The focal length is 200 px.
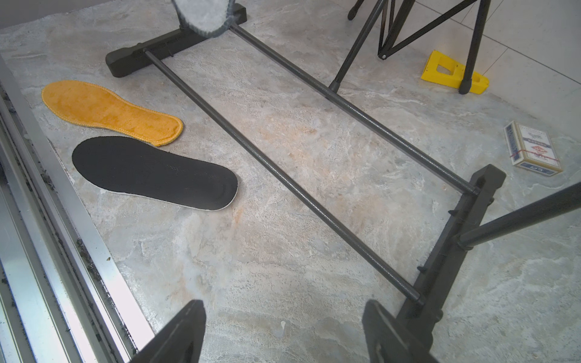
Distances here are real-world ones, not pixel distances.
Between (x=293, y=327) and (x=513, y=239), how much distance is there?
0.342 metres

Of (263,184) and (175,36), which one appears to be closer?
(263,184)

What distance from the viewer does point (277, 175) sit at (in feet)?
0.969

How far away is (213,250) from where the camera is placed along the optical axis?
24.9 centimetres

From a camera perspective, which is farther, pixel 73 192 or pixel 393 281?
pixel 73 192

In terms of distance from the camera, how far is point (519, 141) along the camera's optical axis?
35.5 cm

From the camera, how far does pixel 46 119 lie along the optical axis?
0.318 metres

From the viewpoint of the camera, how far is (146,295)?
0.223 metres

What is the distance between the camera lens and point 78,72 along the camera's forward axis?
0.369 metres

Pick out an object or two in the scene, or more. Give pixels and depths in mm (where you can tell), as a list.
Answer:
- fuzzy mustard insole (110, 111): 325 mm
- small card box (533, 147)
- smooth black insole (150, 171): 281 mm
- yellow plastic wedge (453, 73): 451 mm

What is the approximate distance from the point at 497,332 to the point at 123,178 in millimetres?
504

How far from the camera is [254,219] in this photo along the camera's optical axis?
271 mm

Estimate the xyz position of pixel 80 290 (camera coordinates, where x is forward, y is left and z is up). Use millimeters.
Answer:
(223, 222, -100)

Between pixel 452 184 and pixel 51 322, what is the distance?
52.8 centimetres

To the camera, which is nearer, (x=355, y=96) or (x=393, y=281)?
(x=393, y=281)

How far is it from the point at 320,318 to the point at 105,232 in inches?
10.82

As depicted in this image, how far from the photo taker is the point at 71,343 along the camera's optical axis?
0.199 m

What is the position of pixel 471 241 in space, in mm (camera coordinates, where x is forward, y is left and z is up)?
(236, -222, -53)
